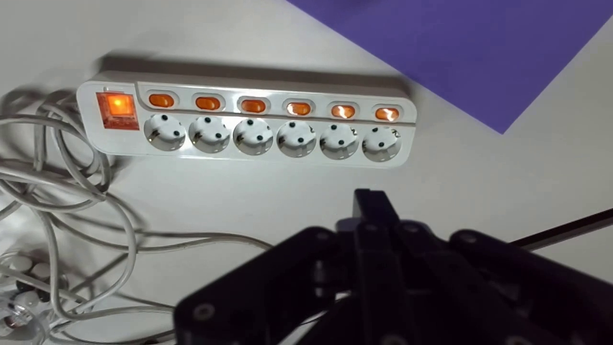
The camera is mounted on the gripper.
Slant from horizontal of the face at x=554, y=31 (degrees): 2 degrees
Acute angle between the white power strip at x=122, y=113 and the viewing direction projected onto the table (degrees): 84 degrees
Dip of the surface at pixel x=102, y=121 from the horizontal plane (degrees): 2 degrees
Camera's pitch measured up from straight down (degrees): 30 degrees
